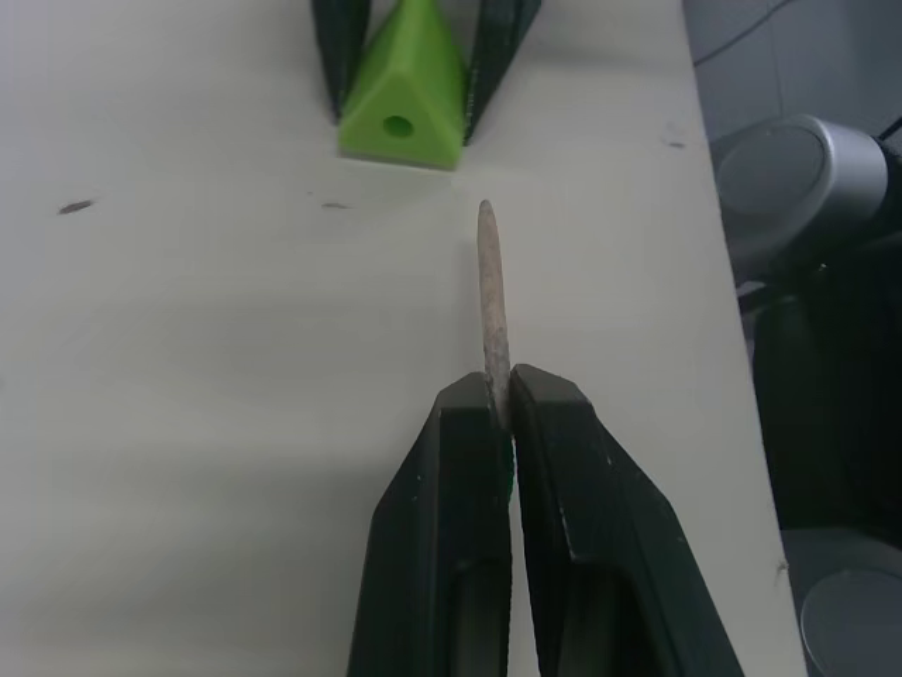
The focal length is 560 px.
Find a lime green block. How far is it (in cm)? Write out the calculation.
Position in the image: (402, 113)
Endpoints: (358, 72), (464, 87)
Size in pixels = sqrt((464 - 358)^2 + (87 - 72)^2) = 107 px
Real size ≈ 2.7 cm
Depth = focal length * real size / size in pixels = 560 * 2.7 / 107 = 14.1 cm
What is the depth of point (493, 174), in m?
0.153
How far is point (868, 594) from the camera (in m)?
0.238
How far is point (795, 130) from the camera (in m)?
0.326
